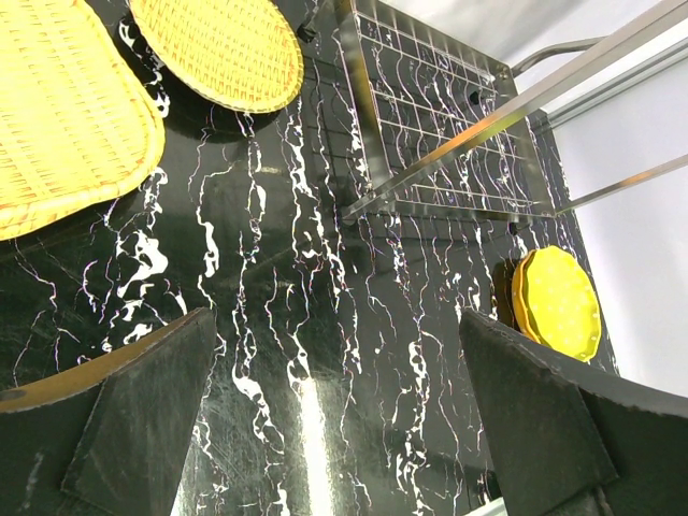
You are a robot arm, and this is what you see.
> Please say distance from gripper finger tip until the top woven plate at x=232, y=48.
(A) 0.396 m (B) 0.243 m (C) 0.645 m (D) 1.050 m
A
